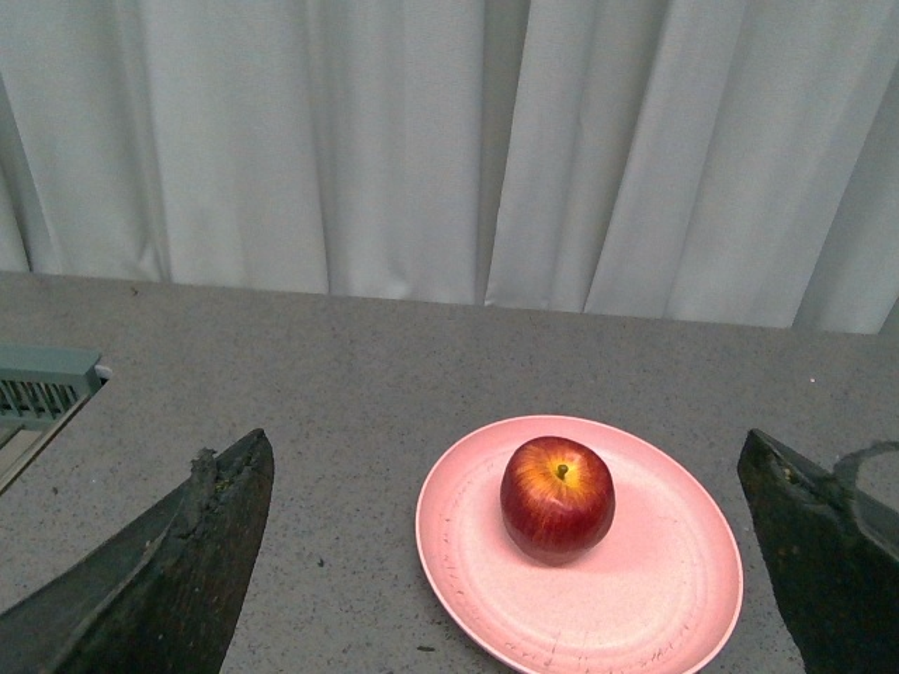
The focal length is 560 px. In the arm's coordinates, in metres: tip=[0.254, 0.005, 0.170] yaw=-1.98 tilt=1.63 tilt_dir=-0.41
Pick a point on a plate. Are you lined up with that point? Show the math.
Plate: pixel (648, 604)
Spot straight below the gripper: below the image
Error right in the image ≈ 0.131 m
Error up in the image ≈ 0.171 m
Image right, in the arm's axes = (cos(yaw), sin(yaw)) = (cos(-1.98), sin(-1.98)) = (-0.398, -0.917)
Image up, in the arm's axes = (-sin(yaw), cos(yaw)) = (0.917, -0.398)
Move = error right × image right + error up × image up = 0.131 × (-0.398, -0.917) + 0.171 × (0.917, -0.398) = (0.105, -0.188) m
New position = tip + move = (0.254, 0.005) + (0.105, -0.188) = (0.359, -0.183) m
Distance to move = √(0.105² + (-0.188)²) = 0.215 m
Lined up (within 0.02 m)? 0.215 ≥ 0.02, so no
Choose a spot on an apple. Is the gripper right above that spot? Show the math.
Apple: pixel (556, 490)
Spot straight below the gripper: below the image
Error right in the image ≈ 0.066 m
Error up in the image ≈ 0.200 m
Image right, in the arm's axes = (cos(yaw), sin(yaw)) = (cos(-1.98), sin(-1.98)) = (-0.398, -0.917)
Image up, in the arm's axes = (-sin(yaw), cos(yaw)) = (0.917, -0.398)
Move = error right × image right + error up × image up = 0.066 × (-0.398, -0.917) + 0.200 × (0.917, -0.398) = (0.157, -0.140) m
New position = tip + move = (0.254, 0.005) + (0.157, -0.140) = (0.411, -0.135) m
Distance to move = √(0.157² + (-0.140)²) = 0.210 m
Lined up (within 0.02 m)? 0.210 ≥ 0.02, so no
